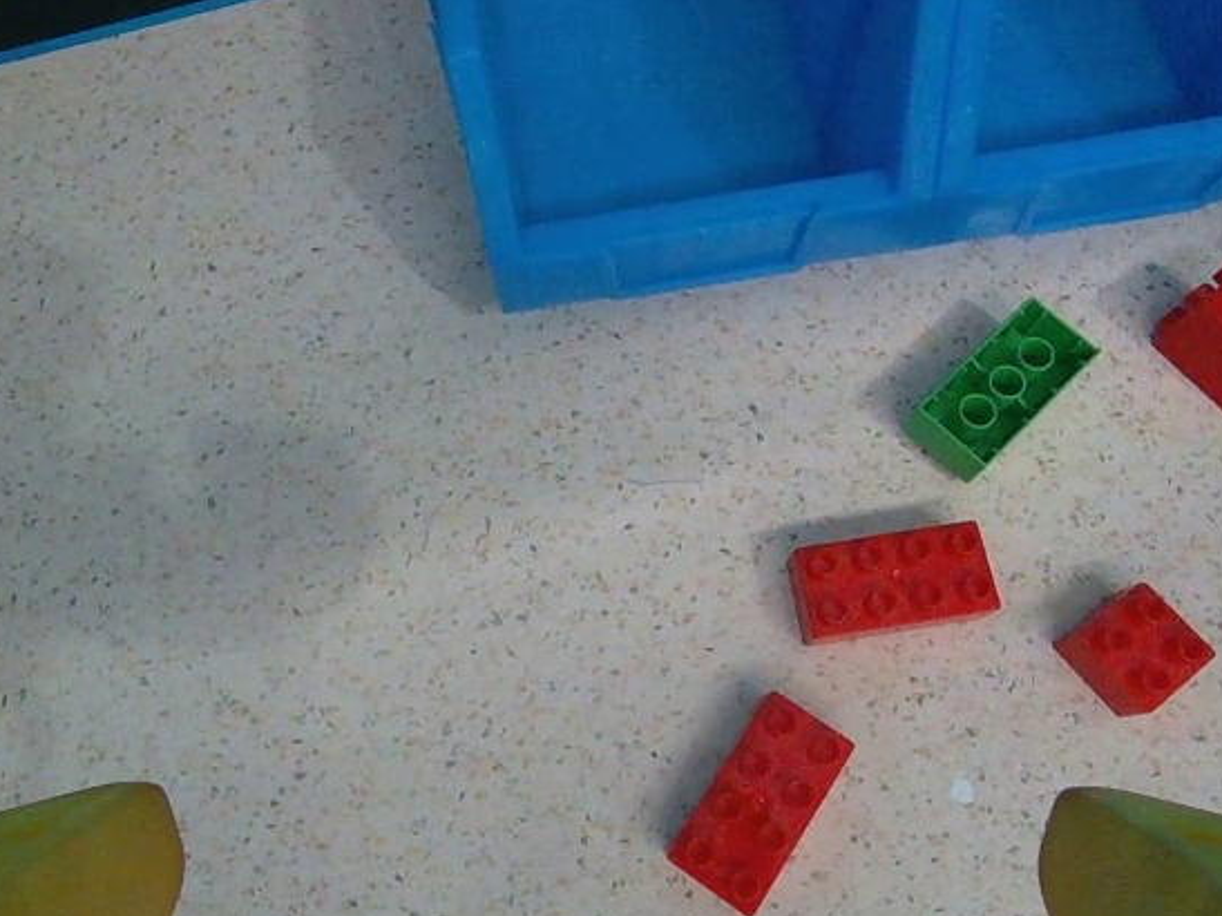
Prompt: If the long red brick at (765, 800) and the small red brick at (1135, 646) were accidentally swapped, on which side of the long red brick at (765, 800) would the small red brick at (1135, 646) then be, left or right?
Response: left

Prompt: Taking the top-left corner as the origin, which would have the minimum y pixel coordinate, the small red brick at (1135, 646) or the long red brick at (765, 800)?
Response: the small red brick

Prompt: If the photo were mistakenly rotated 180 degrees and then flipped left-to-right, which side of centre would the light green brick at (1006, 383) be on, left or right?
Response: right

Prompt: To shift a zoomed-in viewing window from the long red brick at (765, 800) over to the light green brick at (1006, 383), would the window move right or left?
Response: right

